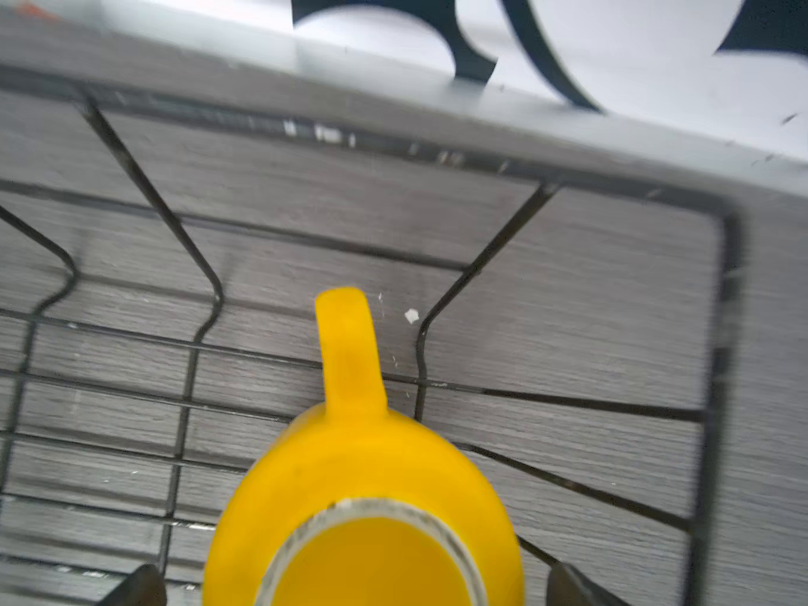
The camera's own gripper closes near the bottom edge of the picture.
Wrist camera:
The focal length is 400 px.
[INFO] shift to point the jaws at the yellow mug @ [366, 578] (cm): right 0.0, then up 1.0
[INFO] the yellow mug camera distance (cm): 8.6
